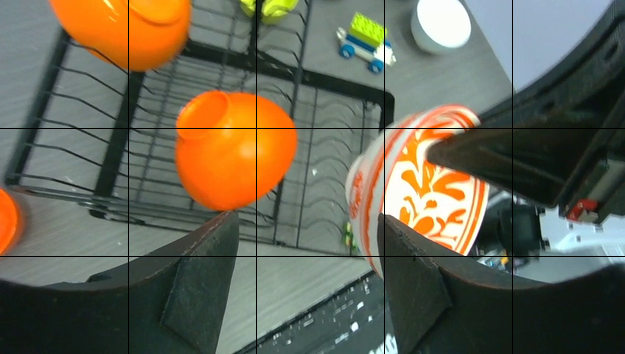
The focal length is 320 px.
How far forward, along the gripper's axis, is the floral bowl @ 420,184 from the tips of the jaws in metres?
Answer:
about 0.062 m
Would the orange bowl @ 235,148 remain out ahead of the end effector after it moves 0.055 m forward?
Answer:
yes
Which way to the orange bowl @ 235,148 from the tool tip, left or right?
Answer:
left
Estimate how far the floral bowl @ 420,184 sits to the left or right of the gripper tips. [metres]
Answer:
0.081 m right
